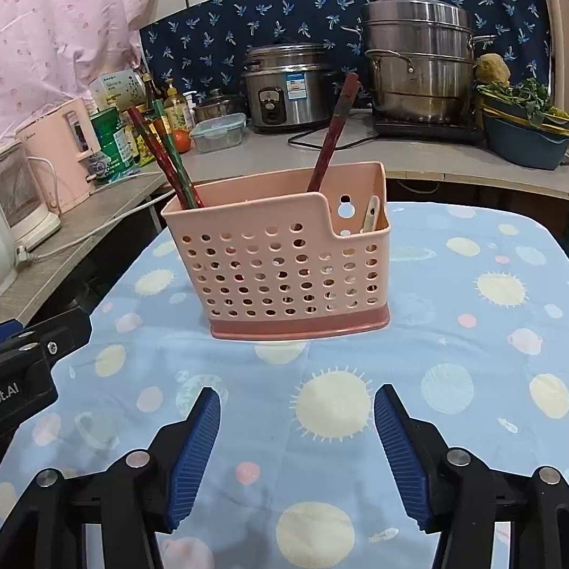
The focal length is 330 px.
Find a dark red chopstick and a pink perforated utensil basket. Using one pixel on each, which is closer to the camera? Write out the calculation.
Dark red chopstick: at (349, 88), depth ~ 21.3 cm
Pink perforated utensil basket: at (273, 256), depth ~ 26.4 cm
Comparison: 21.3 < 26.4
Closer: dark red chopstick
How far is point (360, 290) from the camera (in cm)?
28.9
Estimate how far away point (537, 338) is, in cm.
26.8
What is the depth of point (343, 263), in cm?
26.8
